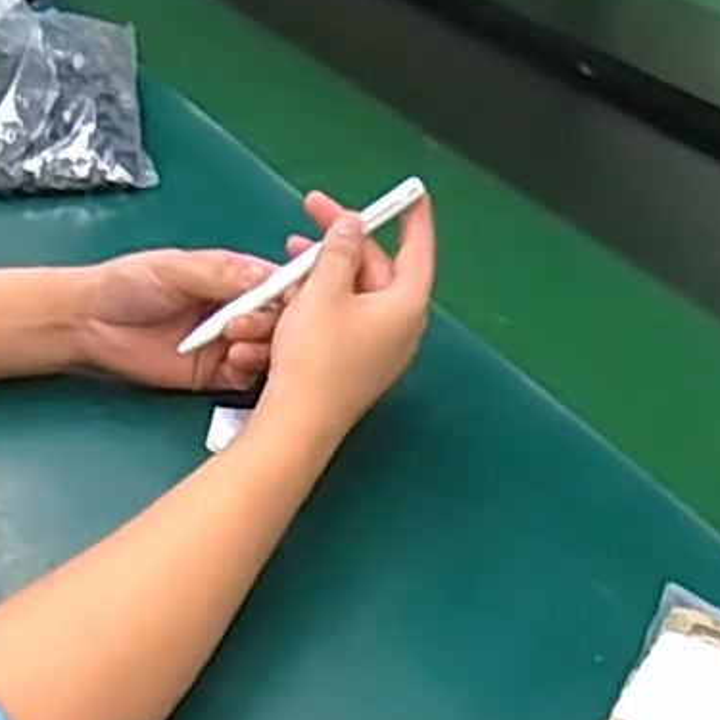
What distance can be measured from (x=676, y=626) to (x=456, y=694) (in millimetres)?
91

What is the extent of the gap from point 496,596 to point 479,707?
53mm

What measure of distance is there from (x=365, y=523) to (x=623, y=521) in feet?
0.374

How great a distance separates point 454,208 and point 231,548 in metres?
0.366

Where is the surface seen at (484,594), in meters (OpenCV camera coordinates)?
(0.053, 0.100, 0.514)

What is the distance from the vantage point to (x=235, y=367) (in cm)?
57.8

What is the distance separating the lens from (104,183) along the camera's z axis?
809mm

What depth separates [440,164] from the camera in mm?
812

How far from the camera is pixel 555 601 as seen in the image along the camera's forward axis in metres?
0.509

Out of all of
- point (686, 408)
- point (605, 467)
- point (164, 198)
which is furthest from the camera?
point (164, 198)

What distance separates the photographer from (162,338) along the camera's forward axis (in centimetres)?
62.1

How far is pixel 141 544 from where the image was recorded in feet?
1.485

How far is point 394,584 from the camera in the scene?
0.516m

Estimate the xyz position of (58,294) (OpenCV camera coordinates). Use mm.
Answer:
(-155, -34, 604)

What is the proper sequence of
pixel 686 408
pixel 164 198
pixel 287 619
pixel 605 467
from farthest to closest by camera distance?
pixel 164 198 → pixel 686 408 → pixel 605 467 → pixel 287 619

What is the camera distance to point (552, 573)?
0.518 metres

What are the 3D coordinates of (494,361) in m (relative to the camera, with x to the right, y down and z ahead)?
(0.067, 0.001, 0.601)

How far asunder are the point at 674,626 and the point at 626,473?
3.67 inches

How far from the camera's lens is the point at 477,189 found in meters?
0.795

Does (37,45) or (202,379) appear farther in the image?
(37,45)

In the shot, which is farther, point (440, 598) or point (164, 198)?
point (164, 198)

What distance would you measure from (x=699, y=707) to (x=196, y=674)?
0.617 feet
